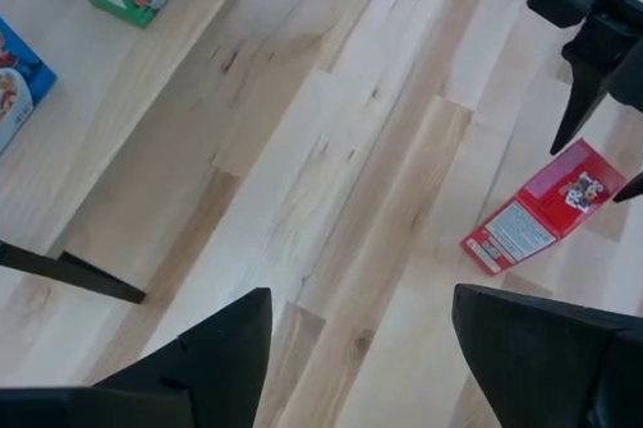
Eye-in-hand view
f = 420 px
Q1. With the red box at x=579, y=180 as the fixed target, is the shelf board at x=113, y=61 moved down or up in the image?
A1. down

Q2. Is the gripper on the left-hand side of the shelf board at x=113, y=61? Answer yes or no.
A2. no

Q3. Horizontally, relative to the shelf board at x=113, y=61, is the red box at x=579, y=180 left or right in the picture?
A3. right

